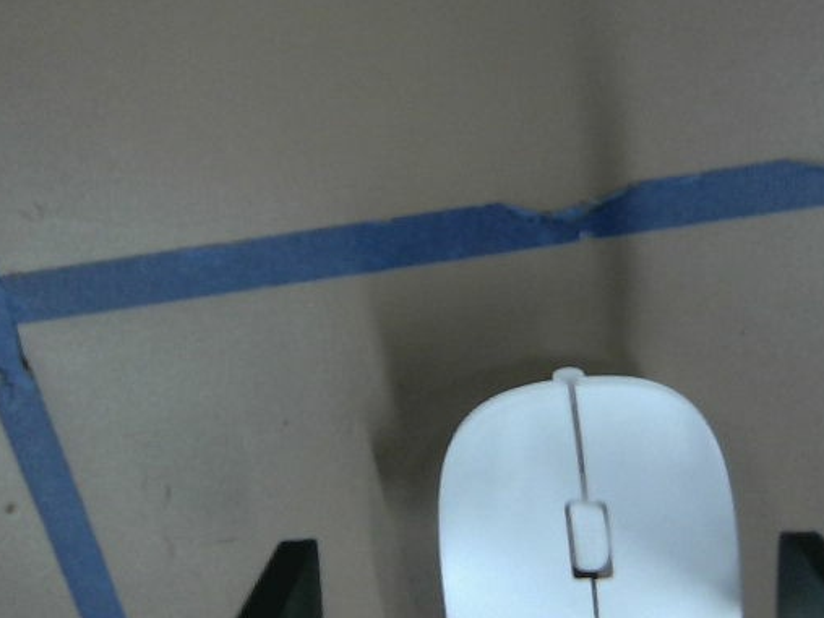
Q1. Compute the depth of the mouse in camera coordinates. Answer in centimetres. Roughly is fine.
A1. That's 14 centimeters.

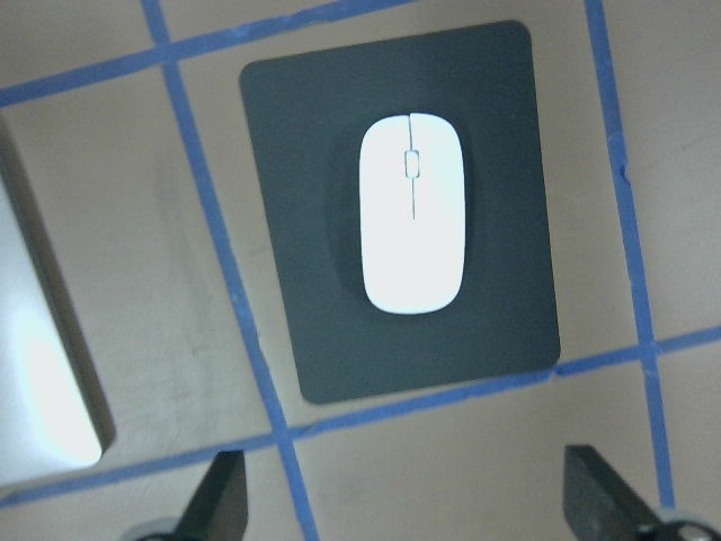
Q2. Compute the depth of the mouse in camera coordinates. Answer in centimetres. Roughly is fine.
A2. That's 30 centimeters.

